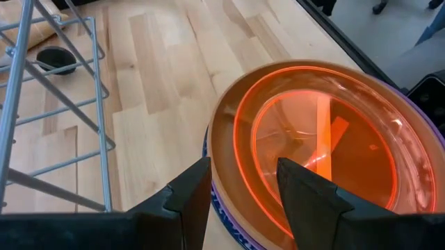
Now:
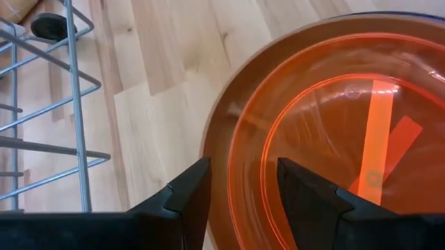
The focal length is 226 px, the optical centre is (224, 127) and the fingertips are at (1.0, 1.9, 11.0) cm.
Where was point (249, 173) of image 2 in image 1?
[245, 153]
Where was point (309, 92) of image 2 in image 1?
[277, 100]
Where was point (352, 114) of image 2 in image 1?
[305, 114]
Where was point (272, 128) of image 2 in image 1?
[256, 123]
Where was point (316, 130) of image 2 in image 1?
[284, 123]
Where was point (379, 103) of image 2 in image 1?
[322, 108]
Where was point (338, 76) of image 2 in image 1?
[293, 90]
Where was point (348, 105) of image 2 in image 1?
[301, 107]
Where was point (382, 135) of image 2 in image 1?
[327, 127]
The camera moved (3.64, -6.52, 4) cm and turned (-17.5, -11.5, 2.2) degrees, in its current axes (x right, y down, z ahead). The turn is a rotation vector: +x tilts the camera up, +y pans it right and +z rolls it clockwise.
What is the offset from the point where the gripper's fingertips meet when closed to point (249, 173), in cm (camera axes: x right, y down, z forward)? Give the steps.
Same point in image 1: (245, 153)
Lens distortion: small
Without the rotation = (245, 153) rotated by (17.5, 11.5, -2.2) degrees = (293, 81)
Parallax in y = 81 - 173 = -92 px
Pixels from centre = 81 - 127 = -46 px
Depth = (focal length × move down - pixels from centre × move ahead) / parallax = (226 × (-6.52) - (-46) × 4) / (-92) = (-1473.52 - (-184)) / (-92) = -1289.52 / (-92) = 14.0 cm
Right of the camera = (x - centre x) × depth / focal length = (249 - 224) × 14.0 / 226 = 1.5 cm
Down from the camera = (y - centre y) × depth / focal length = (173 - 127) × 14.0 / 226 = 2.8 cm
From the fingertips = (right, down, depth) - fingertips = (1.5, 2.8, 14.0) - (1.0, 1.9, 11.0) = (0.5, 0.9, 3.0) cm
If I closed now, would that point be between the fingertips? no
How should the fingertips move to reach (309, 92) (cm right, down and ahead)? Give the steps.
Same point in image 1: (277, 100)
Lens distortion: small
Without the rotation = (277, 100) rotated by (17.5, 11.5, -2.2) degrees = (333, 16)
Parallax in y = 16 - 92 = -76 px
Pixels from centre = 16 - 127 = -111 px
Depth = (focal length × move down - pixels from centre × move ahead) / parallax = (226 × (-6.52) - (-111) × 4) / (-76) = (-1473.52 - (-444)) / (-76) = -1029.52 / (-76) = 13.5 cm
Right of the camera = (x - centre x) × depth / focal length = (309 - 224) × 13.5 / 226 = 5.1 cm
Down from the camera = (y - centre y) × depth / focal length = (92 - 127) × 13.5 / 226 = -2.1 cm
From the fingertips = (right, down, depth) - fingertips = (5.1, -2.1, 13.5) - (1.0, 1.9, 11.0) = (4.1, -4.0, 2.5) cm
If I closed now, would that point be between the fingertips? no
